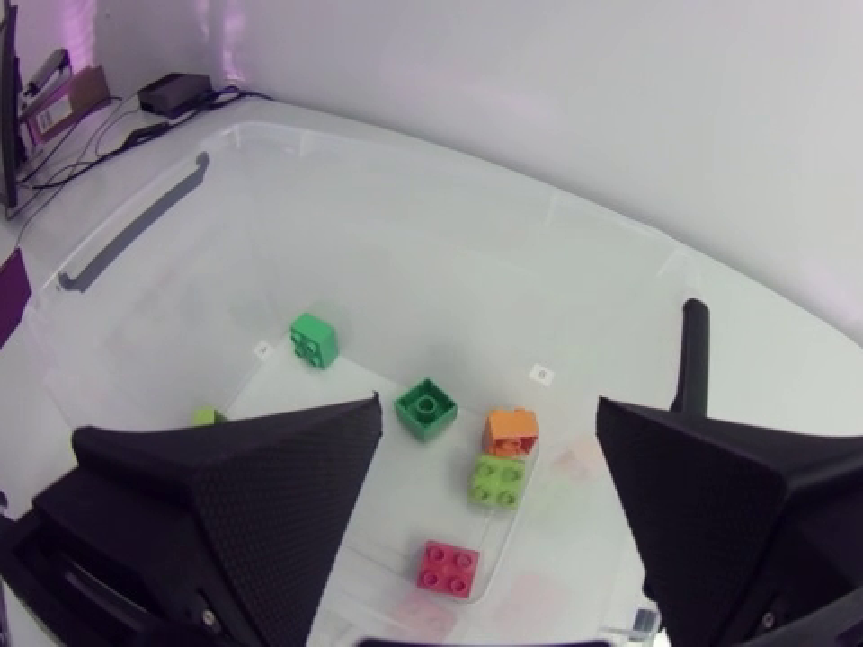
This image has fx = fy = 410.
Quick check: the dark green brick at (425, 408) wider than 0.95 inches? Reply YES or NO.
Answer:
YES
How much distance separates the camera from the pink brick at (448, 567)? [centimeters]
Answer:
Estimated at 20.0 centimeters.
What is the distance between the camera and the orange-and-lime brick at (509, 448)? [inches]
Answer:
10.2 inches or so.
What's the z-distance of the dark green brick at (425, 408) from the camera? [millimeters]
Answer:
I'd estimate 276 millimeters.
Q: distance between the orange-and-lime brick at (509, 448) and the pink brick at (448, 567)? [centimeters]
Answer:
Best guess: 8.9 centimeters.
